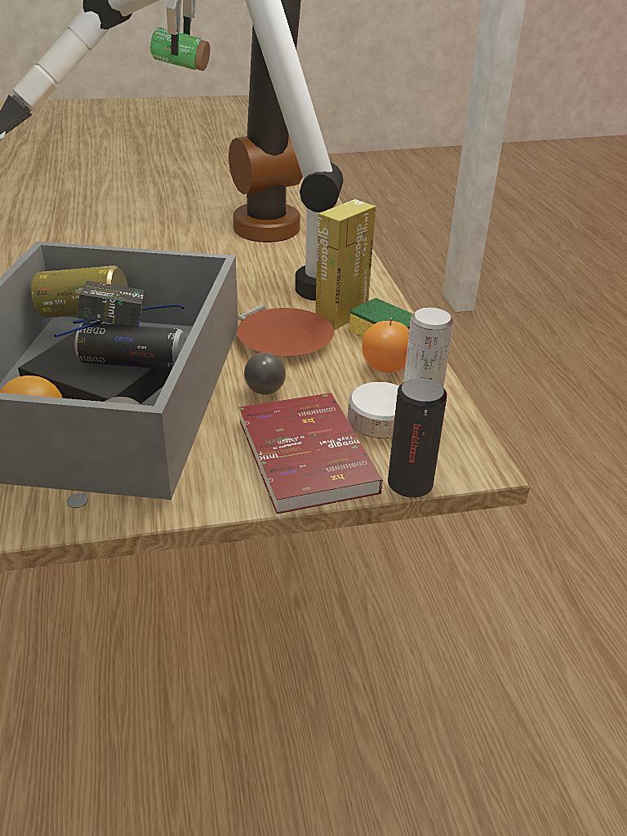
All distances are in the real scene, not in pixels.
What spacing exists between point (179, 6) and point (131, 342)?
92.0 centimetres

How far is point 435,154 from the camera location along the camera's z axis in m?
4.036

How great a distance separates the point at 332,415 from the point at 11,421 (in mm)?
377

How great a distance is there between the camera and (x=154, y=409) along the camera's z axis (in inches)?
31.55

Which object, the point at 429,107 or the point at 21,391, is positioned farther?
the point at 429,107

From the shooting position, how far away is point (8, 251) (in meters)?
1.396

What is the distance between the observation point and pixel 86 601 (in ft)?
5.112

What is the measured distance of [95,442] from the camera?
82.9cm

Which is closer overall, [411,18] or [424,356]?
[424,356]

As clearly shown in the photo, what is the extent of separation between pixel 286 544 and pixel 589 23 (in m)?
3.600

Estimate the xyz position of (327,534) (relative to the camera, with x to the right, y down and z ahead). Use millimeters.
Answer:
(32, 262, 1732)

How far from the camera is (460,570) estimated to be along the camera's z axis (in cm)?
165.4

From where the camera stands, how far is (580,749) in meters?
1.324

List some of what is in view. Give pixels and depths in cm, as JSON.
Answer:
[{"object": "can", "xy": [129, 345], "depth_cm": 97.4}, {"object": "jar", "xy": [187, 50], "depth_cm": 160.2}]

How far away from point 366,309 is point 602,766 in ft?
2.846

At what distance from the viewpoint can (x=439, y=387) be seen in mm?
824

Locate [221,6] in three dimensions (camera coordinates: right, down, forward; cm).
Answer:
(-41.4, -185.8, 346.5)

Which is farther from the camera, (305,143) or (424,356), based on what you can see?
(305,143)
